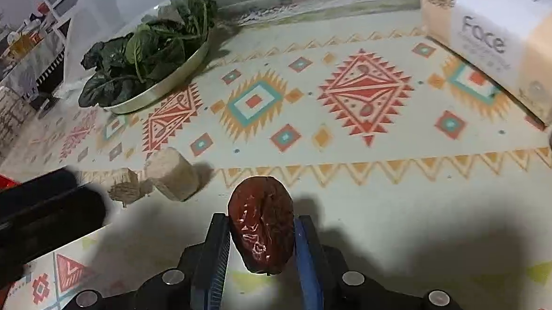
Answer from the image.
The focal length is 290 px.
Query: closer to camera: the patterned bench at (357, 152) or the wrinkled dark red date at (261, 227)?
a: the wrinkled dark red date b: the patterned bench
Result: a
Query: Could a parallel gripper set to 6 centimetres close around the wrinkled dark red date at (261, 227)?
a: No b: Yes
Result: b
